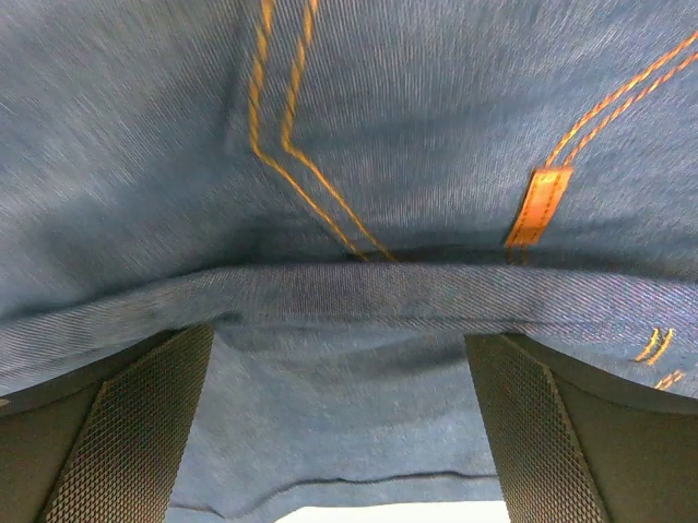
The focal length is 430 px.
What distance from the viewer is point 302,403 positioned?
16.6 centimetres

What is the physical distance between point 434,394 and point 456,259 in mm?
63

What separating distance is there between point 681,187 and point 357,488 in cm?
17.4

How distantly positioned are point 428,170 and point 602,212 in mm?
51

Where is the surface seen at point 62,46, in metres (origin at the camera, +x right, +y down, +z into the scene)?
(-0.065, -0.049, 0.097)

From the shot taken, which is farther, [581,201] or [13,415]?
[581,201]

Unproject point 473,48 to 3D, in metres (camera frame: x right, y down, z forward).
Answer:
(0.028, -0.048, 0.097)

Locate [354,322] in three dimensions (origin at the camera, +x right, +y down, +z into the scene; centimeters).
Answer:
(0.2, 1.7, 12.2)

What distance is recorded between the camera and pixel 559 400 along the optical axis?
82 mm

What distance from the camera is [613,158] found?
4.38 inches

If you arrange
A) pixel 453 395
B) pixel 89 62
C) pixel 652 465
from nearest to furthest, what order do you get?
1. pixel 652 465
2. pixel 89 62
3. pixel 453 395

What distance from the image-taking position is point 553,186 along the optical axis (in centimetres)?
11.4

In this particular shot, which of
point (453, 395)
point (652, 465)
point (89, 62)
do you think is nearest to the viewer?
point (652, 465)

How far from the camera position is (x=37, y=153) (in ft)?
0.356

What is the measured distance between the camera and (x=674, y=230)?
0.119 m

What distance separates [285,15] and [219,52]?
0.018 meters

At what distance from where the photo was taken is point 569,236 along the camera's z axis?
12.1 cm

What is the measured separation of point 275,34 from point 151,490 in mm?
113

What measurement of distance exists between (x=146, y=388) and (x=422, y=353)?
0.090 meters

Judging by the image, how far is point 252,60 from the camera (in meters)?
0.099

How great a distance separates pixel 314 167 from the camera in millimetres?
112

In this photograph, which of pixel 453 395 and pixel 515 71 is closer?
pixel 515 71

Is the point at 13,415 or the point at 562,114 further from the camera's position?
the point at 562,114
